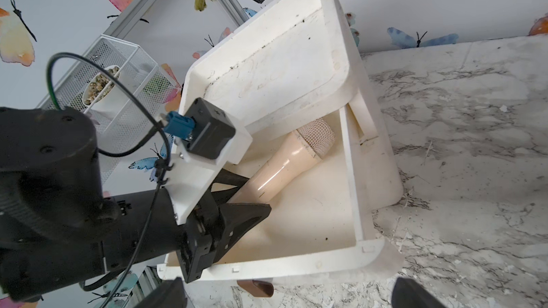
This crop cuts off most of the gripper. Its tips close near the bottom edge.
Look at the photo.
am I lined up on the blue plug near (177, 128) to within 38 millimetres
Yes or no? No
Compute the x-y correction (tool frame, no approach) needed to point the gripper at the white bracket near (193, 177). Give it in millimeters. 67 left and 3 up
After a 33 millimetres push forward along its pointing axis, is the end effector still shy of the blue plug near (177, 128)? Yes or no? Yes
How far ahead of the fingertips, along the approach axis, is the white bracket near (193, 177)? Give it in millimeters. 86
